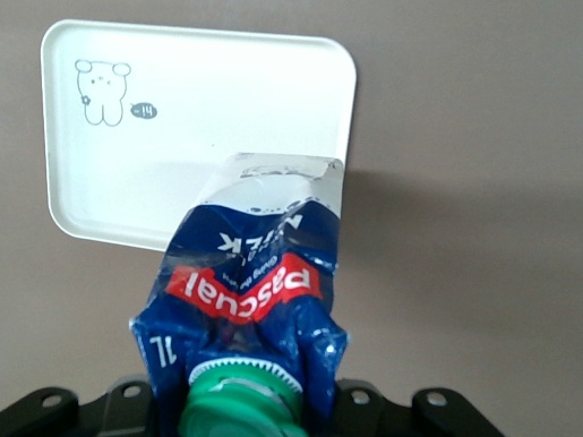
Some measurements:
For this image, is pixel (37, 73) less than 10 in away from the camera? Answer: No
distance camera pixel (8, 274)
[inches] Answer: 20.0 in
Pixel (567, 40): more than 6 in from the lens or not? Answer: Yes
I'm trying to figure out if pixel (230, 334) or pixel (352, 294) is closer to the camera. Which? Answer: Pixel (230, 334)
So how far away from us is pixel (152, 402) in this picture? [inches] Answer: 4.5 in
